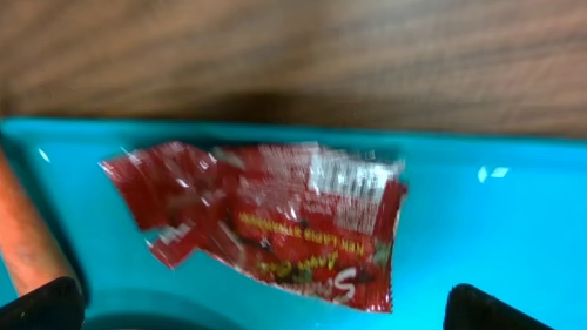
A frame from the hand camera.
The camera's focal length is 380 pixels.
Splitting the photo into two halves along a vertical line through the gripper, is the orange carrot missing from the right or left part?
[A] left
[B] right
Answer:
[B]
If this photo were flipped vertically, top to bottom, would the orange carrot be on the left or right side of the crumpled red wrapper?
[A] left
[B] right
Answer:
[A]
